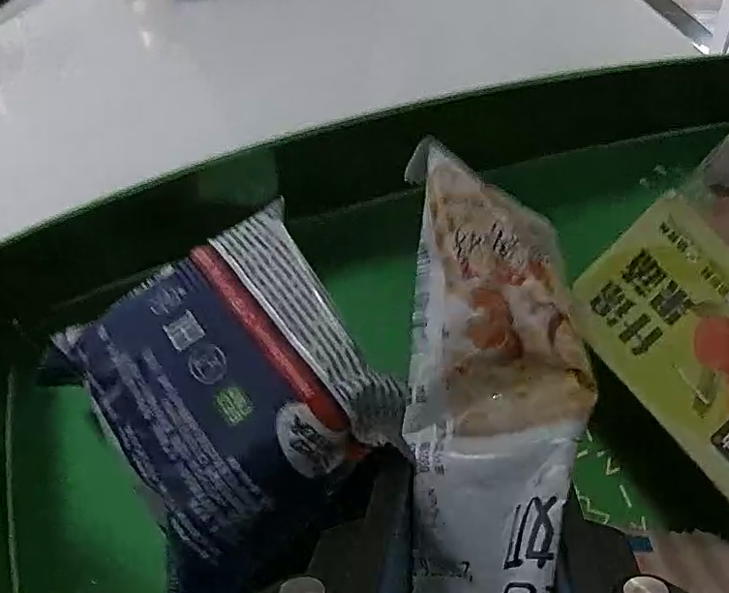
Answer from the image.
Need depth of point x=396, y=410 from the camera. Use mm. Tell me briefly. The depth is 117 mm.
If you measured straight from point x=527, y=119 to point x=57, y=577 with a ruler, what would you get? Use mm. Tell me briefly. Close to 185 mm.
How far into the scene is point x=240, y=504, counting from the camera? Use mm. Tell me briefly. Approximately 106 mm.
How far is point x=57, y=577 from where the picture was taken? Use mm. Tell me briefly. Roughly 129 mm.
Need the farther of point x=527, y=119 and point x=364, y=433 from the camera. Tell me briefly. Point x=527, y=119 is farther.
